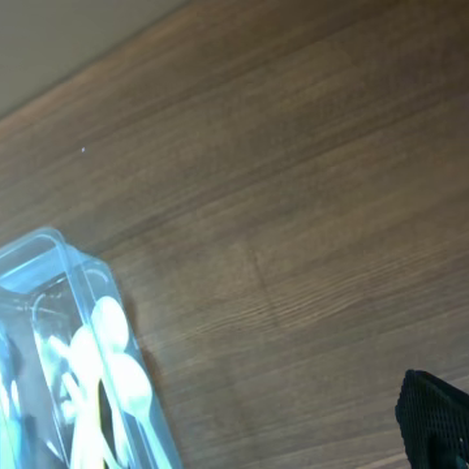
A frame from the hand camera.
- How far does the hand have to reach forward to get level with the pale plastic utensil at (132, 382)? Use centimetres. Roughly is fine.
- Something like 24 centimeters.
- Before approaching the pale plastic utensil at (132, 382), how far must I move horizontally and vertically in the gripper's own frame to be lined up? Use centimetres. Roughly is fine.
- Shift 6 centimeters left and 23 centimeters down.
